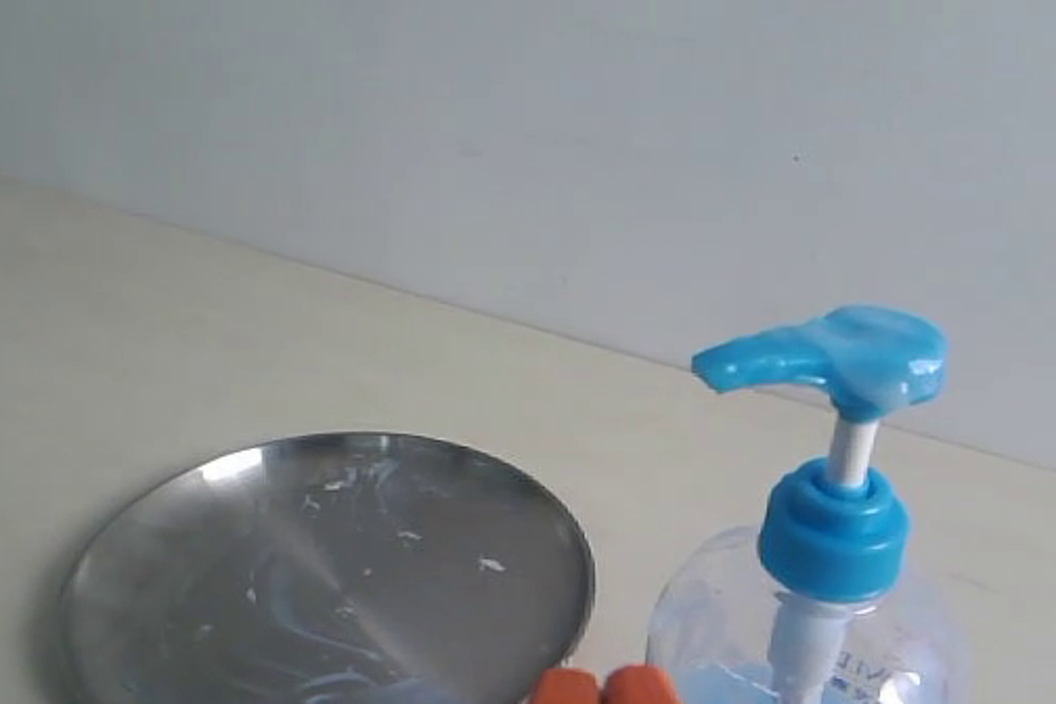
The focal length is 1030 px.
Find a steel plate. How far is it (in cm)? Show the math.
Position in the image: (323, 602)
Opposite edges: (61, 631), (594, 587)
Size in pixels = sqrt((594 - 61)**2 + (631 - 587)**2) = 535 px
Real size ~ 25.6 cm
Distance = focal length * real size / size in pixels = 1030 * 25.6 / 535 = 49.3 cm
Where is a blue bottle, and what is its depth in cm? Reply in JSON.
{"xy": [820, 690], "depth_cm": 26.2}
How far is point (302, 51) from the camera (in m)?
0.755
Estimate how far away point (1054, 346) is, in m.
0.628
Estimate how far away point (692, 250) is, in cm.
70.3
